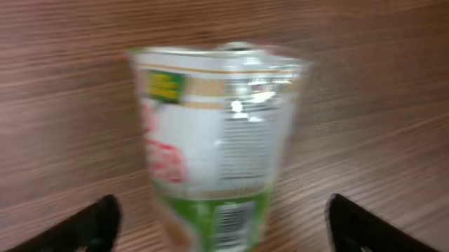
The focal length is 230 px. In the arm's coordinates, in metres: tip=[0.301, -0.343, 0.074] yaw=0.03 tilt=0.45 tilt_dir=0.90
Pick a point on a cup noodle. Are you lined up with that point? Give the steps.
Cup noodle: at (210, 140)
Going straight down, the gripper lands at: (217, 198)
Error right in the picture: about -0.004 m
Error up in the picture: about 0.028 m
Picture right, in the arm's axes = (cos(yaw), sin(yaw)) = (cos(0.03), sin(0.03)) = (1.000, 0.030)
Picture up, in the arm's axes = (-sin(yaw), cos(yaw)) = (-0.030, 1.000)
Move = error right * picture right + error up * picture up = -0.004 * (1.000, 0.030) + 0.028 * (-0.030, 1.000) = (-0.005, 0.028) m
Goal = tip + move = (0.301, -0.343) + (-0.005, 0.028) = (0.296, -0.315) m
Length of the move = sqrt((-0.005)^2 + 0.028^2) = 0.028 m
Lined up (within 0.02 m)? 0.028 >= 0.02, so no
